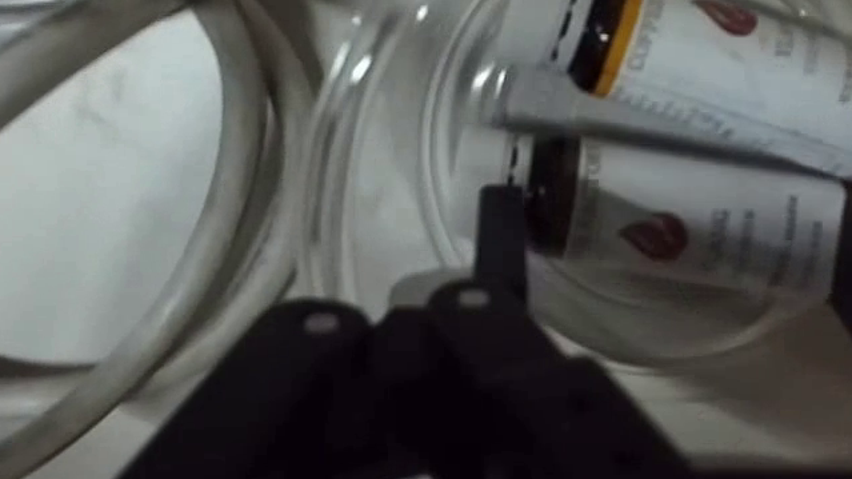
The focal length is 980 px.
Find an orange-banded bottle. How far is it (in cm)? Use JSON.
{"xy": [772, 88], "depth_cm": 17.1}
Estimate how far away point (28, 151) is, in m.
0.205
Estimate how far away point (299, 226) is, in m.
0.200
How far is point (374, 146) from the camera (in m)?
0.199
